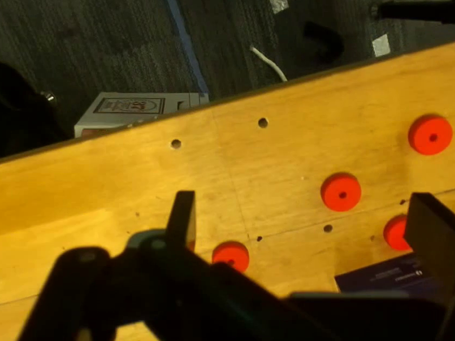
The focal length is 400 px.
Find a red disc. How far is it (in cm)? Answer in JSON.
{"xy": [430, 134], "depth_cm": 35.5}
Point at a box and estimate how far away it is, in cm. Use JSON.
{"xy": [117, 109], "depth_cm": 103.6}
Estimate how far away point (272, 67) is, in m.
1.192
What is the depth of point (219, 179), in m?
0.370
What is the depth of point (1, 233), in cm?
37.9
